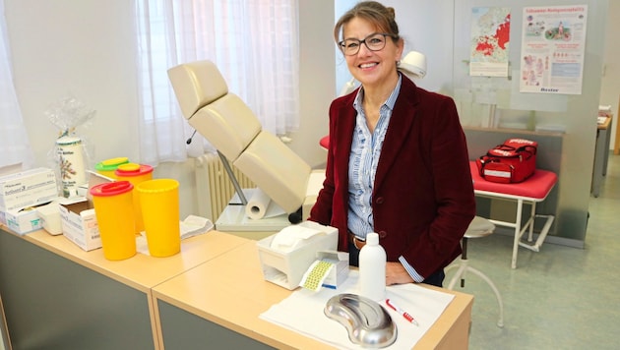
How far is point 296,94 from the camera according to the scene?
13.9 feet

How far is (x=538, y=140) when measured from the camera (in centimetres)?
382

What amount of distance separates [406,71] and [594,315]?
5.63 ft

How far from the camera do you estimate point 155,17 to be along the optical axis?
3.06 meters

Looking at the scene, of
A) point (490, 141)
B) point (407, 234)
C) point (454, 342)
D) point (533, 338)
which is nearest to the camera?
point (454, 342)

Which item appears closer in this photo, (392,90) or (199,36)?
(392,90)

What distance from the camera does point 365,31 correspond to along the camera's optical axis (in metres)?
1.52

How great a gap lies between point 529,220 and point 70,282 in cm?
314

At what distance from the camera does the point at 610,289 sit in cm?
314

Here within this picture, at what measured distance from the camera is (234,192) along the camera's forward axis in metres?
3.81

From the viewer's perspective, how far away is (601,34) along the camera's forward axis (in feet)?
11.2

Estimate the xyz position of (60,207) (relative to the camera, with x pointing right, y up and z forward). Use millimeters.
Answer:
(-978, -129, 2020)

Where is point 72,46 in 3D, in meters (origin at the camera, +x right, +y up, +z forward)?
(-1.25, 0.67, 2.70)

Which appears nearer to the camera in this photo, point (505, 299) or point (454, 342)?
point (454, 342)

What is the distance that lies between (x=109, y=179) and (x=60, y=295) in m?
0.47

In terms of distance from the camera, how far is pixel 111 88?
293 centimetres

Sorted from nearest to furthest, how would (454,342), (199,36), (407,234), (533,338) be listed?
(454,342)
(407,234)
(533,338)
(199,36)

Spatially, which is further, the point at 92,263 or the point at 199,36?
the point at 199,36

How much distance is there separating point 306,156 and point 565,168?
82.7 inches

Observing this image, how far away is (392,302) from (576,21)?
2929 mm

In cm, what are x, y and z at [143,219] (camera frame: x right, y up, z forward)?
(-64, -17, 196)

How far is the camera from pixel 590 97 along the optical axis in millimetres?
3535

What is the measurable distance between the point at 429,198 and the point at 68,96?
2.04 metres
